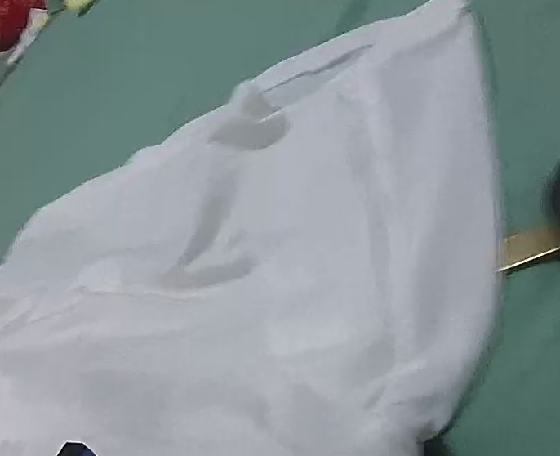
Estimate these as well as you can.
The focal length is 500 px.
Find the distance between pixel column 476, row 128 and the camera. I need it in centimetres. Leave out the unit. Answer: 13.9
For this image, determine the depth of pixel column 91, row 25. I need it in centimetres. Leave out the unit. Answer: 65.8
Judge whether pixel column 482, row 84 lies more than 7 centimeters away from the camera. (Y/N) Answer: Y
Work out which of pixel column 442, row 8 and pixel column 532, row 73 is closer to the camera. Answer: pixel column 532, row 73
How far from the camera would you say pixel column 252, row 296 is in centimetres? Leave out the unit. Answer: 14.8
I'd like the distance from the camera to pixel column 215, row 204. I need it in centimetres. Leave out the unit. Answer: 18.3
